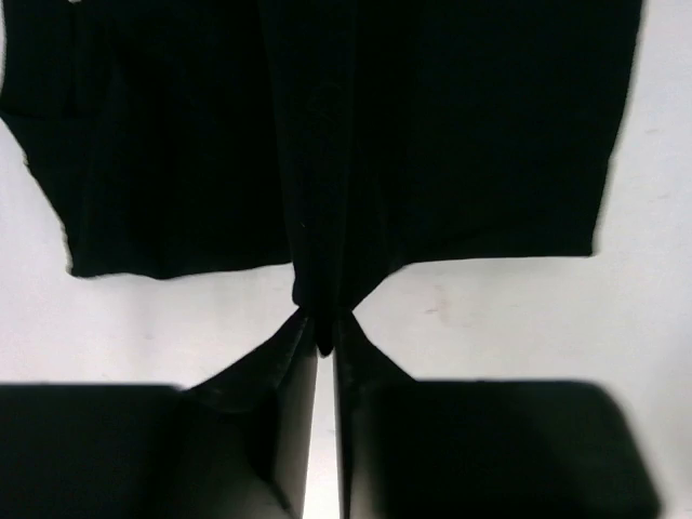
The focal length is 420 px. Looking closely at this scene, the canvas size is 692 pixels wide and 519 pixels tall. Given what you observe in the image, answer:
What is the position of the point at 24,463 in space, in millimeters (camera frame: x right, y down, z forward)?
(-23, 14, 31)

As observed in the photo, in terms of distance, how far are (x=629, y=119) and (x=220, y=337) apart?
0.851 feet

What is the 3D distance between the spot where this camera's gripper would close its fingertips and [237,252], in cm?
8.8

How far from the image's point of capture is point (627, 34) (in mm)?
190

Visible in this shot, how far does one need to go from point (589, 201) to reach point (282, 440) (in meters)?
0.209

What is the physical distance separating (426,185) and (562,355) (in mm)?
163

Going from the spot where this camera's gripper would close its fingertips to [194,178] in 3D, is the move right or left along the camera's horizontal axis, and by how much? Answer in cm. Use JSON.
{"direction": "left", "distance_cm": 6.4}

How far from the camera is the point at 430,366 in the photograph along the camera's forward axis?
0.273 metres

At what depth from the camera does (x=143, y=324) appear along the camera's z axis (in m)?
0.244

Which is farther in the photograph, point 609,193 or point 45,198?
point 609,193

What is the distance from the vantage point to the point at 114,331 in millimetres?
244

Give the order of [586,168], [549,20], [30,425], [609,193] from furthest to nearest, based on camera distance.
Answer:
[609,193]
[586,168]
[549,20]
[30,425]

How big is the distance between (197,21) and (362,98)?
0.074 metres

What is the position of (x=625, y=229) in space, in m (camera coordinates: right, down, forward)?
(0.169, -0.022, 0.249)

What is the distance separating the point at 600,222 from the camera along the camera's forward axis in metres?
0.245

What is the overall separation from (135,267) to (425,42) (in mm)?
173

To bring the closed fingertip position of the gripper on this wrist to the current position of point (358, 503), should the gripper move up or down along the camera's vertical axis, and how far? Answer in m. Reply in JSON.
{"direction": "down", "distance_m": 0.019}

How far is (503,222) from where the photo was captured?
0.725 feet

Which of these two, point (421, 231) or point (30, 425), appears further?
point (421, 231)

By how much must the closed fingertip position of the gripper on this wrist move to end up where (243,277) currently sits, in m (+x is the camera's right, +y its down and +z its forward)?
(-0.050, -0.011, 0.089)

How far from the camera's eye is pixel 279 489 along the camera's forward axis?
0.257ft

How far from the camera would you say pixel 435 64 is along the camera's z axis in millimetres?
182

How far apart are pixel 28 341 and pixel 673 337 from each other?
407 millimetres

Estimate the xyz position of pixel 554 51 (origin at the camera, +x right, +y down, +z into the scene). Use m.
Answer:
(0.094, -0.095, 0.185)

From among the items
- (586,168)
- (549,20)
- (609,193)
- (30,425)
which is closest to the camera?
(30,425)

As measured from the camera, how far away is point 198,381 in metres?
0.261

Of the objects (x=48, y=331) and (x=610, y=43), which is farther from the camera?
(x=48, y=331)
